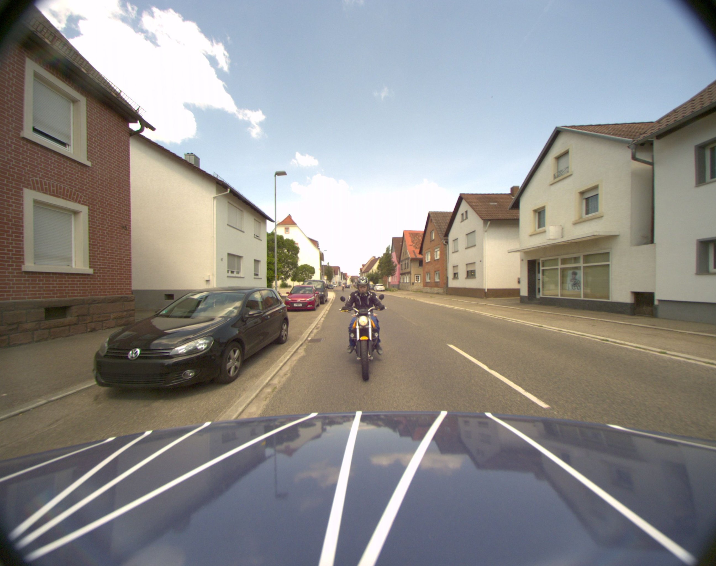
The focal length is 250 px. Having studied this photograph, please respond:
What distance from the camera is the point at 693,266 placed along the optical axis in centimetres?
755

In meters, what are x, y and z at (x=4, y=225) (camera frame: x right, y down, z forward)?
(-7.48, -1.26, 5.29)

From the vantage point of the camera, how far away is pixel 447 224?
30.6 m

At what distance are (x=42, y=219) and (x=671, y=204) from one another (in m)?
17.8

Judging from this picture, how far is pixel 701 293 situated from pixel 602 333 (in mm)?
3081

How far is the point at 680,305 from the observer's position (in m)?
7.82

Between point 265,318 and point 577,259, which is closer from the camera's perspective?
point 265,318

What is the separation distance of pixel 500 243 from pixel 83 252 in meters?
22.9

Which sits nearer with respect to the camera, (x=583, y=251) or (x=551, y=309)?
(x=583, y=251)

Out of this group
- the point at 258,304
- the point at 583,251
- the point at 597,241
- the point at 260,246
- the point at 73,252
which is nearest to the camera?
the point at 258,304

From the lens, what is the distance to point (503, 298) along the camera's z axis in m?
20.0

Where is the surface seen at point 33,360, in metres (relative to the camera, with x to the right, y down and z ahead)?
(-6.57, 1.50, 5.06)

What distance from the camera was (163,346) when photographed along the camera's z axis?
3466 millimetres

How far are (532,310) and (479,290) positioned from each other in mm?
7830

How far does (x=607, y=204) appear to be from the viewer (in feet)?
33.3

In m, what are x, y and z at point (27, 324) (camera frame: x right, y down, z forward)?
(-7.45, 0.87, 5.64)

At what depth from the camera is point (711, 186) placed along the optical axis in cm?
726

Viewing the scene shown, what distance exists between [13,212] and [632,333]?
52.3 ft

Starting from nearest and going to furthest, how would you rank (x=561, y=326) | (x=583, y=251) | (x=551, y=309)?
(x=561, y=326) → (x=583, y=251) → (x=551, y=309)

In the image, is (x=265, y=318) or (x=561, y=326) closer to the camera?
(x=265, y=318)

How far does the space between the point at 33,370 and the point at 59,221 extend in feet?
13.6

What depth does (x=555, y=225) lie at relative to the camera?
12.7 m

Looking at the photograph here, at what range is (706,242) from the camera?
7236mm
